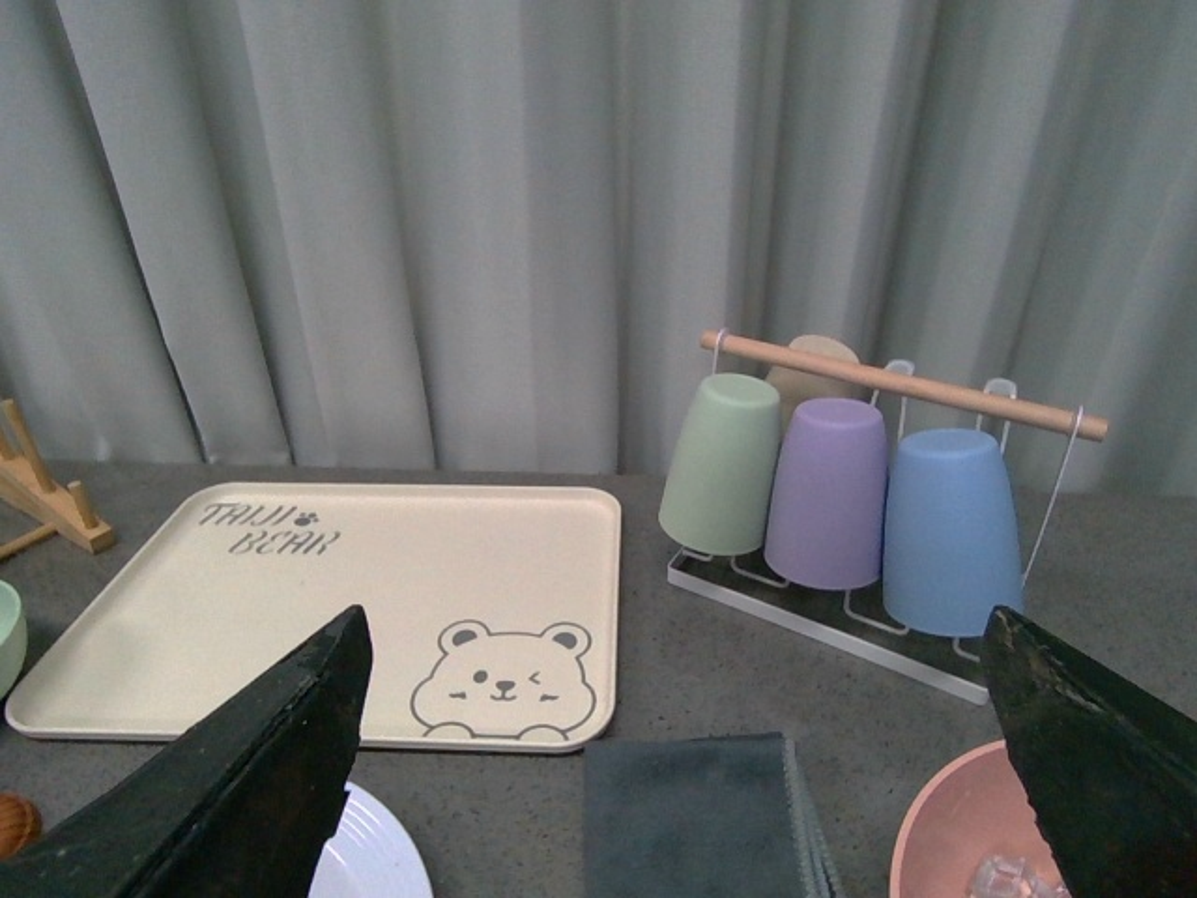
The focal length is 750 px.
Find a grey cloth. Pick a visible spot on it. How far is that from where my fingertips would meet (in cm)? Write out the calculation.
Where the fingertips would meet: pixel (658, 625), depth ≈ 10.0 cm
Grey cloth: pixel (700, 812), depth ≈ 38.9 cm
Forward = object depth − fingertip depth = 38.9 − 10.0 = 28.9 cm
Right of the fingertips ≈ 4.5 cm
Down from the fingertips ≈ 16.4 cm
Distance = √(forward² + right² + down²) = √(28.9² + 4.5² + 16.4²) = 33.5 cm
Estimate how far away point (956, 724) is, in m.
0.449
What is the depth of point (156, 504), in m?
0.672
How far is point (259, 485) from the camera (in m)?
0.681
